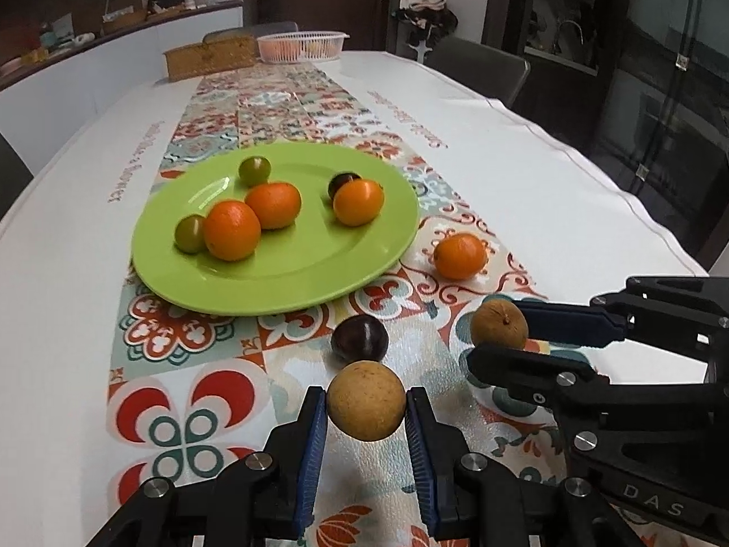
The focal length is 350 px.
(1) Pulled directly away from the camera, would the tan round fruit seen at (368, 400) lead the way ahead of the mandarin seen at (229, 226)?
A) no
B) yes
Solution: A
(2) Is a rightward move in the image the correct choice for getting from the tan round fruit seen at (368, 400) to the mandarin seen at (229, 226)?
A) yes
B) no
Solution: B
